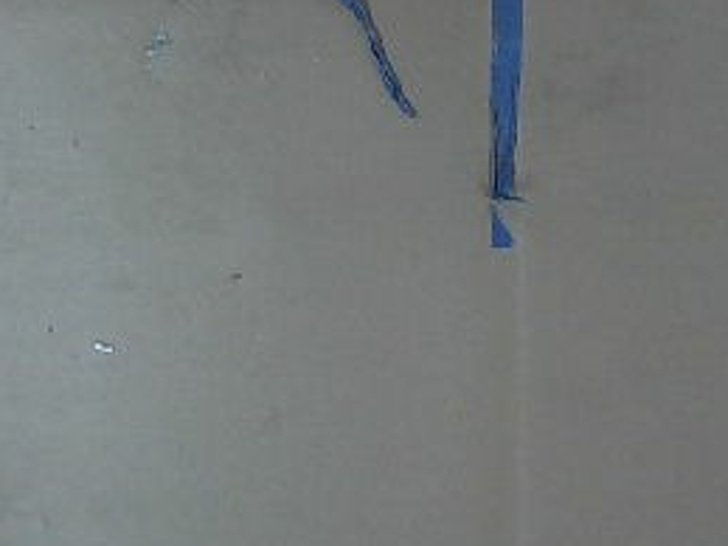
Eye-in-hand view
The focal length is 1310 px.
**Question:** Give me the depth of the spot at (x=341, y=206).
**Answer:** Around 45 cm.

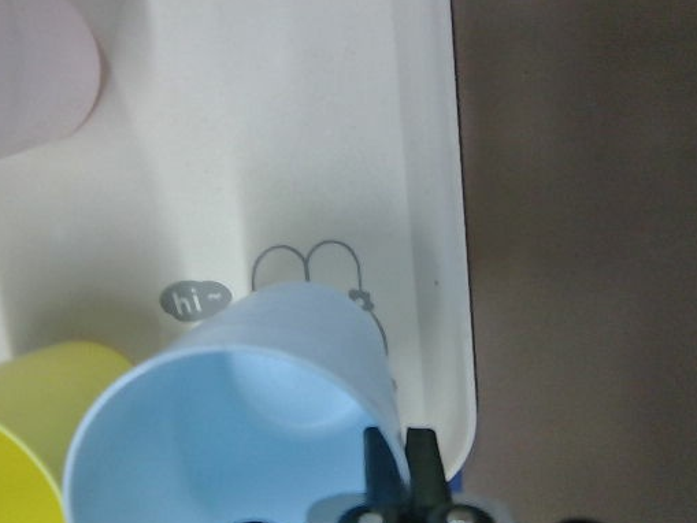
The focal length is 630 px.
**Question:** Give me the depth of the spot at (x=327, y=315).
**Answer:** Around 19 cm.

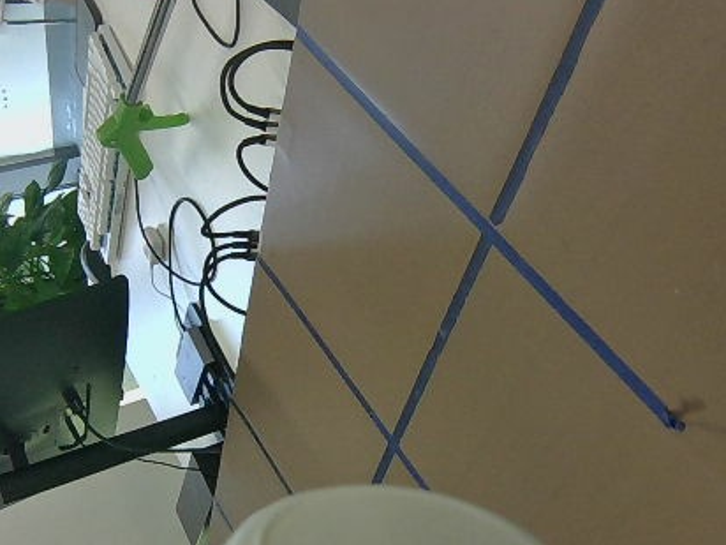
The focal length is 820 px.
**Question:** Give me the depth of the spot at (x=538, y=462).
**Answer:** Around 53 cm.

